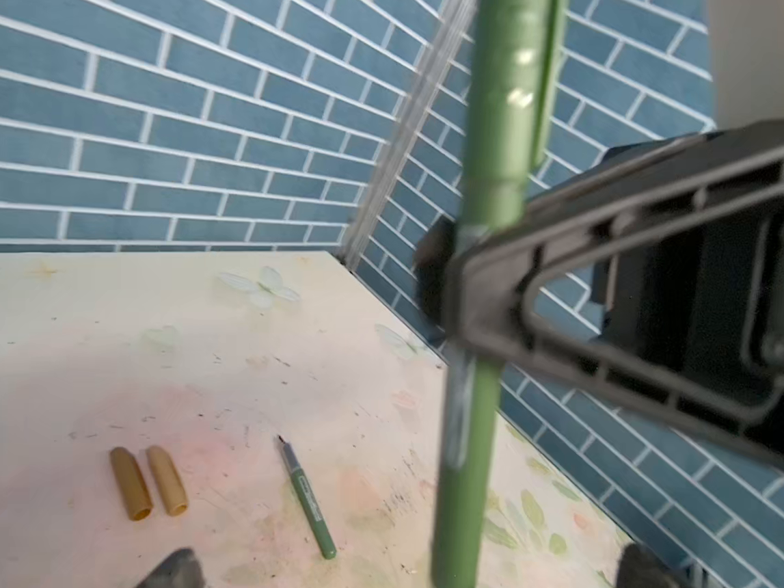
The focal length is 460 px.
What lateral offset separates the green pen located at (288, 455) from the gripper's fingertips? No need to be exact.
left by 11 cm

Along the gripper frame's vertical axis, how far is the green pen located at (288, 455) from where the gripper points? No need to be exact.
down by 24 cm

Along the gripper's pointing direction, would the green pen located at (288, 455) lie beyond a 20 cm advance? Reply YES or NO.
YES

